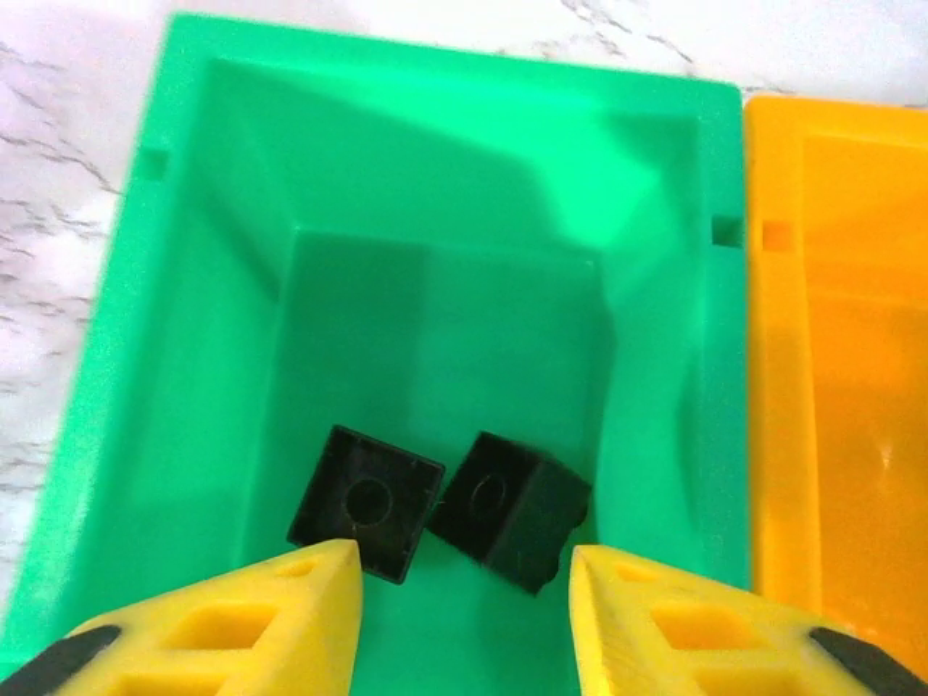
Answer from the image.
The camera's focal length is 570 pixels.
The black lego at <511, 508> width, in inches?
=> 1.3
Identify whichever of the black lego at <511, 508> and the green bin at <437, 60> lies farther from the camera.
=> black lego
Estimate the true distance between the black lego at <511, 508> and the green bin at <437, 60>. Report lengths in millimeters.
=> 102
